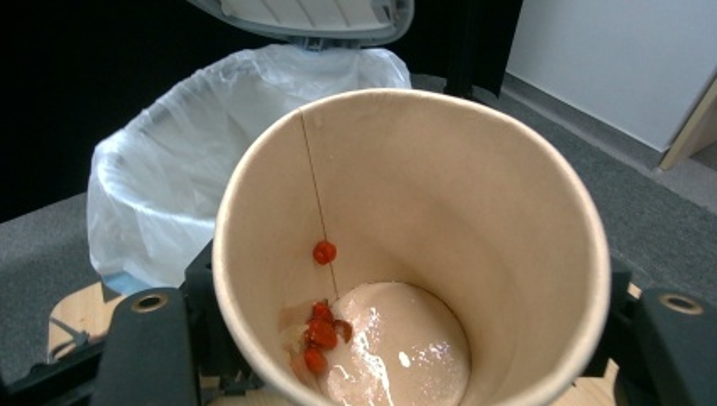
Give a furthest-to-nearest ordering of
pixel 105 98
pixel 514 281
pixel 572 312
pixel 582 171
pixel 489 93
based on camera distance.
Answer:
pixel 489 93
pixel 582 171
pixel 105 98
pixel 514 281
pixel 572 312

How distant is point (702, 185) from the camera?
4.092 feet

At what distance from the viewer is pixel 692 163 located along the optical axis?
52.13 inches

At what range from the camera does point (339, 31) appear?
11.54 inches

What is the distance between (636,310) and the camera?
0.212 feet

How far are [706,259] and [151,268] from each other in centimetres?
141.2

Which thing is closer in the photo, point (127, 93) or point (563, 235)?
point (563, 235)

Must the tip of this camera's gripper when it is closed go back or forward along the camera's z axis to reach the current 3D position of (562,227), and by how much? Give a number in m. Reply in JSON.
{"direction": "back", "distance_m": 0.035}

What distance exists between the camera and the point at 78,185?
4.165 ft

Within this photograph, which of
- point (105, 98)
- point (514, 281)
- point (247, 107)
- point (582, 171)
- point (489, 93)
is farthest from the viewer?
point (489, 93)

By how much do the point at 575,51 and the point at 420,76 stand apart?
0.64 m

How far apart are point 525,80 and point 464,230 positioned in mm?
1799

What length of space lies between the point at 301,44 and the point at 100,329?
388 mm

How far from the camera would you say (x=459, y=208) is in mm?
113

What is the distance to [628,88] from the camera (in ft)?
4.25

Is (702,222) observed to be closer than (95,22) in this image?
No

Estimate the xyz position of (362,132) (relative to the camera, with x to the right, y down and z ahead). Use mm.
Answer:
(2, -20, 103)

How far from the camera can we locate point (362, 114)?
0.320 ft

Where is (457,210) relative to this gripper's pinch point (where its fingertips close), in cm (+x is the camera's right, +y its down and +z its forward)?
(2.2, -0.4, 0.2)

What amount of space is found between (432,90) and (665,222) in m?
1.00

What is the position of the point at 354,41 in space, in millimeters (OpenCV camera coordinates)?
(-3, -135, 307)

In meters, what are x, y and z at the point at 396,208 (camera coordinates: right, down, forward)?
(0.014, 0.002, 0.129)

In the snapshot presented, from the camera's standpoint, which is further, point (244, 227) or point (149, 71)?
point (149, 71)

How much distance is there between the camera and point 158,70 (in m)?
1.15

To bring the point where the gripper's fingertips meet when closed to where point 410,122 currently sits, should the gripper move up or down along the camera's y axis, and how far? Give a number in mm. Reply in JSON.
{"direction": "up", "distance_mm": 28}

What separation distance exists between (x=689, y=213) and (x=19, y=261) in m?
2.27

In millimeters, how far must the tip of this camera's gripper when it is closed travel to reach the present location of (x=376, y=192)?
15
